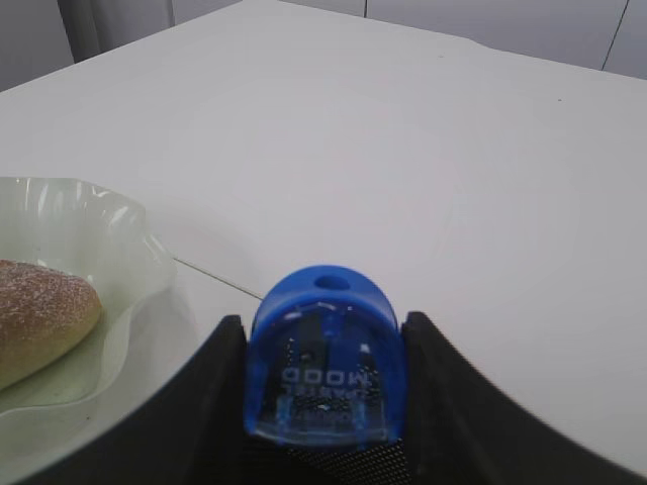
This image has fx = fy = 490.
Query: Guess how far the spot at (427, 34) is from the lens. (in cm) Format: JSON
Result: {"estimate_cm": 79}
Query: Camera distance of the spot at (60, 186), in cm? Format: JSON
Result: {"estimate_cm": 35}
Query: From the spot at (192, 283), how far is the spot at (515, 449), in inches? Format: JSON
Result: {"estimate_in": 12}
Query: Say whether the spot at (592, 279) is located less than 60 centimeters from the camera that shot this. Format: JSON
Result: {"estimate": true}
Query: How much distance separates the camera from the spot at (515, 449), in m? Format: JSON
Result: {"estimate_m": 0.07}
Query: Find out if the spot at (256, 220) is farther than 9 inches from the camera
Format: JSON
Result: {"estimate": true}
